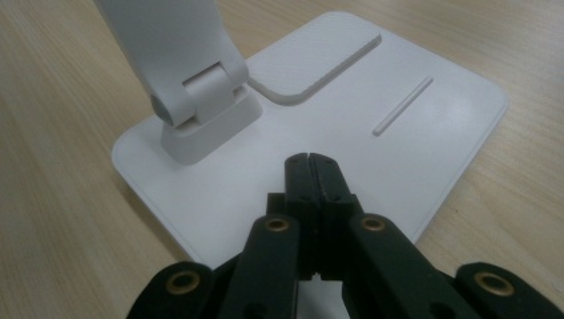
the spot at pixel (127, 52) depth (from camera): 9.4 cm
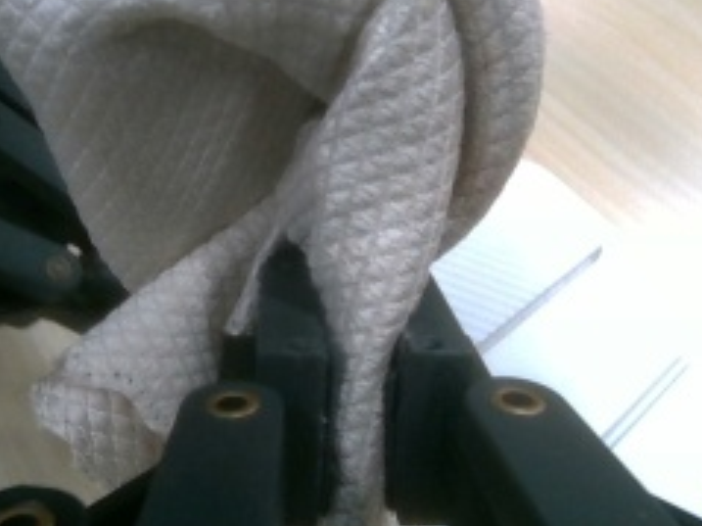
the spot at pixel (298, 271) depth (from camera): 8.9 cm
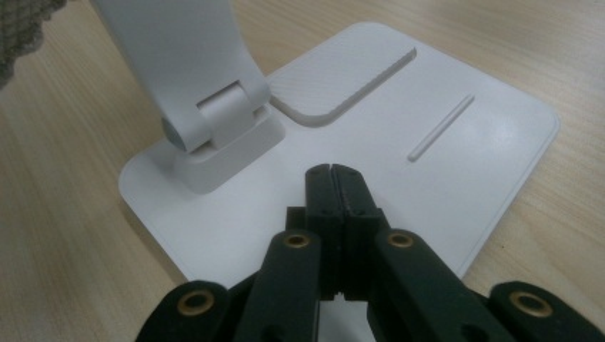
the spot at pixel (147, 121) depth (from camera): 16.6 cm
